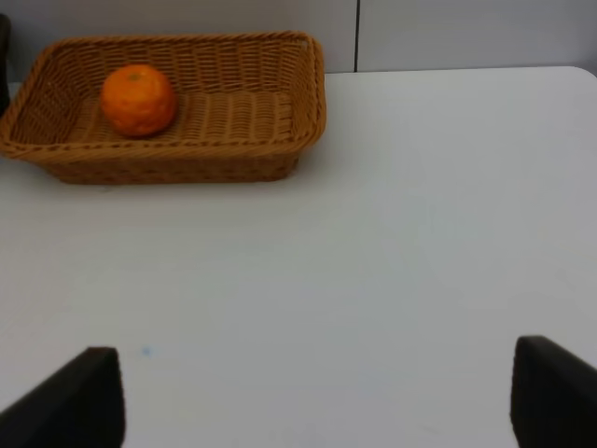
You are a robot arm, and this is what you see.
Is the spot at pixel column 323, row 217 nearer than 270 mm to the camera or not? No.
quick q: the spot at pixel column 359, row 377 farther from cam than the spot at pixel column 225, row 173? No.
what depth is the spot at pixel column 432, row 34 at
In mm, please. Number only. 640
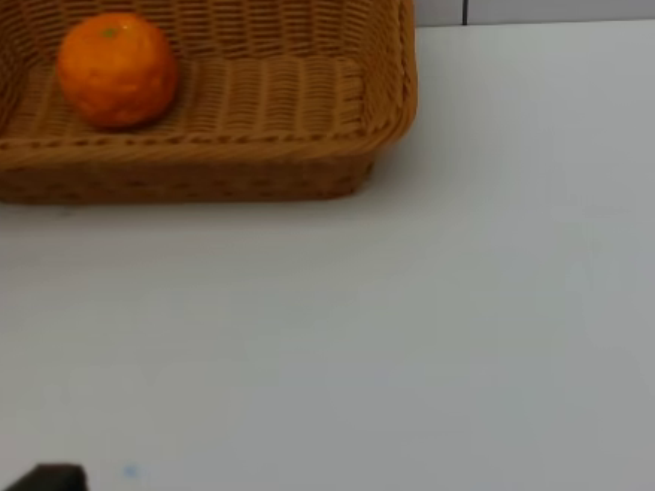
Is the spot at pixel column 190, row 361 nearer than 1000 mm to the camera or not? Yes.
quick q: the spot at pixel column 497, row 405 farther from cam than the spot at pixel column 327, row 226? No.
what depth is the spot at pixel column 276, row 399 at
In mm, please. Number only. 455
